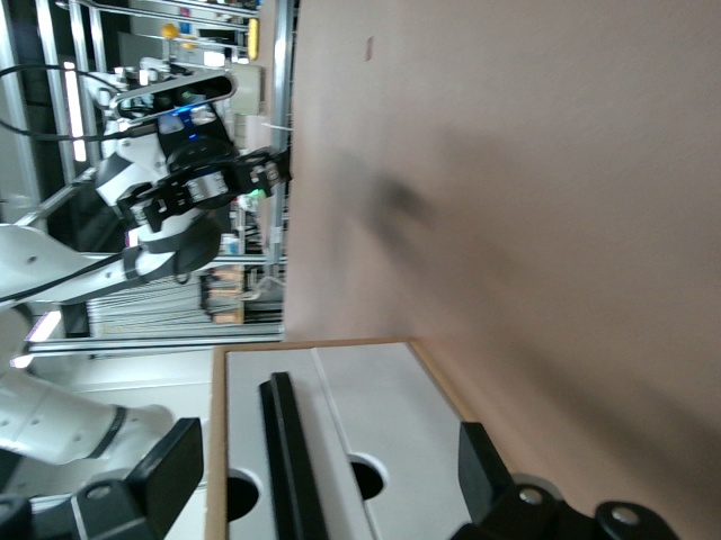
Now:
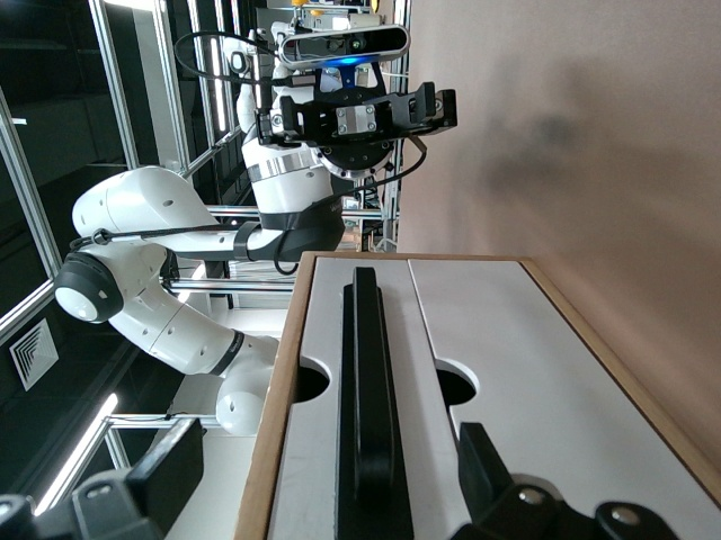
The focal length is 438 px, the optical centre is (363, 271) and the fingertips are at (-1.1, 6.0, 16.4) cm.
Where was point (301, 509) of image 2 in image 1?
out of view
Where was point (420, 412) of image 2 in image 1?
[343, 510]
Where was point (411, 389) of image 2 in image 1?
[332, 488]
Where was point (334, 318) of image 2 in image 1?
[254, 422]
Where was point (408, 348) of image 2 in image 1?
[324, 445]
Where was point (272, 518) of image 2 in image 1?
out of view
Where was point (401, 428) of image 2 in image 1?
[329, 530]
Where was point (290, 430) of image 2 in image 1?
out of view
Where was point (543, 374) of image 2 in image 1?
[436, 457]
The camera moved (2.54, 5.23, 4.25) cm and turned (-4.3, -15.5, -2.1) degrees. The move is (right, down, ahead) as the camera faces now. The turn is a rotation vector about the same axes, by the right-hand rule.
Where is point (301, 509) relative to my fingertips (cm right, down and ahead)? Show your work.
In image 1: out of view, so can't triangulate
Estimated depth ≈ 17.1 cm
Right of the camera = (x − centre x) × depth / focal length = (301 − 363) × 17.1 / 438 = -2.4 cm
Down from the camera = (y − centre y) × depth / focal length = (509 − 271) × 17.1 / 438 = 9.3 cm
From the fingertips = (right, down, depth) − fingertips = (-2.4, 9.3, 17.1) − (-1.1, 6.0, 16.4) = (-1.3, 3.3, 0.7) cm
Would the fingertips close on that exact spot? no
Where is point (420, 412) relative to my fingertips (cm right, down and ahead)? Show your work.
In image 1: (343, 510)
Lens distortion: small
Without the rotation = (343, 510) rotated by (4.3, 15.5, 2.1) degrees = (454, 475)
Shift in y = 475 − 412 = 63 px
Pixels from centre = 475 − 271 = 204 px
Depth = (focal length × move down − pixels from centre × move ahead) / shift = (438 × 5.23 − 204 × 4.25) / 63 = (2290.74 − 867) / 63 = 1423.74 / 63 = 22.6 cm
Right of the camera = (x − centre x) × depth / focal length = (420 − 363) × 22.6 / 438 = 2.9 cm
Down from the camera = (y − centre y) × depth / focal length = (412 − 271) × 22.6 / 438 = 7.3 cm
From the fingertips = (right, down, depth) − fingertips = (2.9, 7.3, 22.6) − (-1.1, 6.0, 16.4) = (4.0, 1.3, 6.2) cm
Would the fingertips close on that exact spot? no
